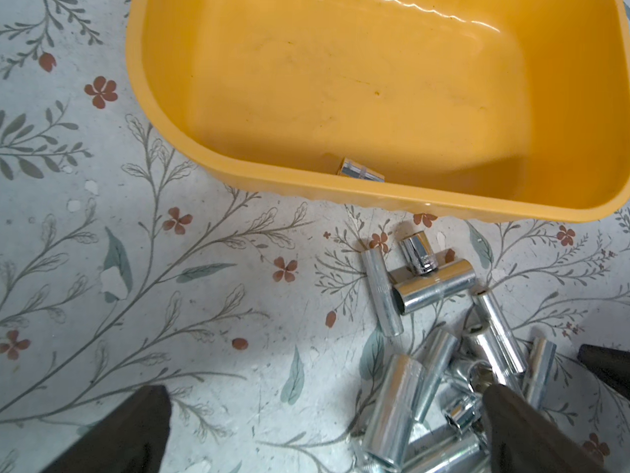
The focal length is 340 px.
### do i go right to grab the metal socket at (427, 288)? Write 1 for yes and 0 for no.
1

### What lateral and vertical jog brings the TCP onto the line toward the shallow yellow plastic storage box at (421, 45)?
2.3 inches right, 3.1 inches up.

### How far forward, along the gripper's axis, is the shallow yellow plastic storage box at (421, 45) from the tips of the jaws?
7.3 inches.

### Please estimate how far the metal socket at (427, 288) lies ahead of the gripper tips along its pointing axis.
3.4 inches.

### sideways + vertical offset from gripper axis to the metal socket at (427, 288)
2.0 inches right, 1.2 inches down.

